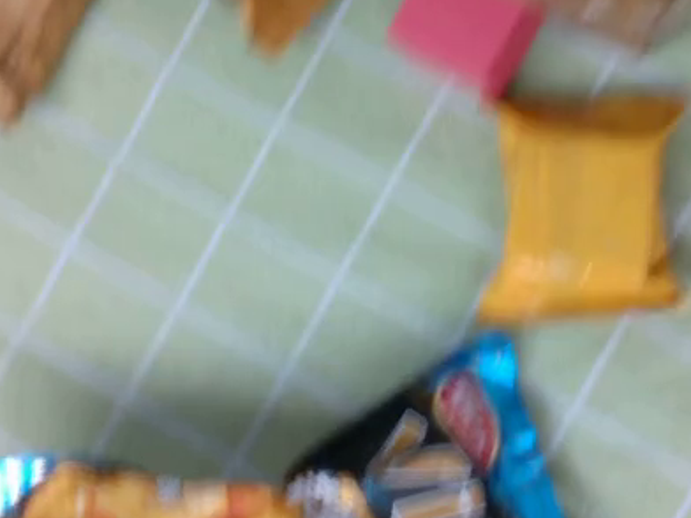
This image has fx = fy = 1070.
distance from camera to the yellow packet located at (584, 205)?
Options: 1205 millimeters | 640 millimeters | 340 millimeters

340 millimeters

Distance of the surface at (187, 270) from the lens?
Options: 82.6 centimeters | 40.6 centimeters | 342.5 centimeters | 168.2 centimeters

40.6 centimeters

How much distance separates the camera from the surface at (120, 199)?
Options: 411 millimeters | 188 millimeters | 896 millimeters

411 millimeters

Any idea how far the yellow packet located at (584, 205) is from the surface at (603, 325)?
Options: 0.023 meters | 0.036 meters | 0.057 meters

0.057 meters

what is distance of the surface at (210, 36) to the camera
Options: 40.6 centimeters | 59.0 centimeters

40.6 centimeters

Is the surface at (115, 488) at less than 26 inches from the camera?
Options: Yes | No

Yes

